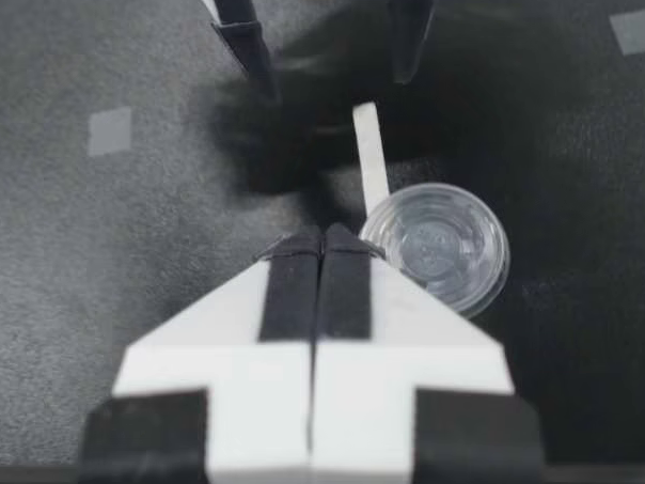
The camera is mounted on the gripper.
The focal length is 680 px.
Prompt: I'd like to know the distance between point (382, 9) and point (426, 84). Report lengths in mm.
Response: approx. 44 mm

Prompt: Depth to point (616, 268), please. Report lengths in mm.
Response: approx. 235 mm

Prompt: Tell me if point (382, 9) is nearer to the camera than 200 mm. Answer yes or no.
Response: no

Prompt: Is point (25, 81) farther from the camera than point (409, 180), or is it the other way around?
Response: point (25, 81)

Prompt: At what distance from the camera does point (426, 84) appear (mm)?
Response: approx. 277 mm

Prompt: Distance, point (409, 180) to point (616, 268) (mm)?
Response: approx. 80 mm

